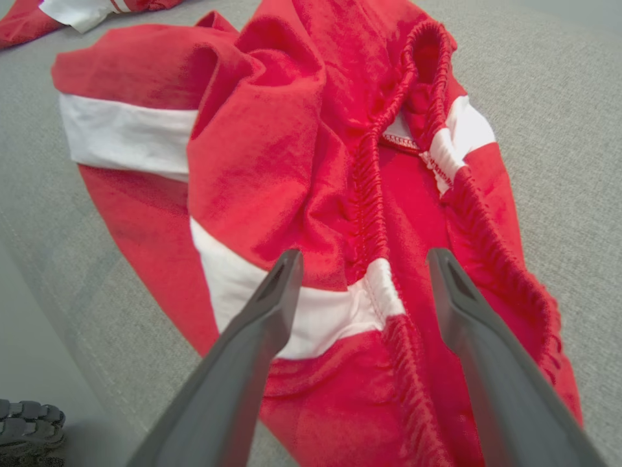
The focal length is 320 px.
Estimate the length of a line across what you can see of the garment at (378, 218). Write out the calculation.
True size: about 17.1 cm
Endpoints: (155, 300), (506, 171)
Size in pixels = sqrt((506 - 155)^2 + (300 - 171)^2) = 374 px
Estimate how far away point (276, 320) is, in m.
0.082
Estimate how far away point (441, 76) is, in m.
0.142
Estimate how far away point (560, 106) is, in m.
0.192
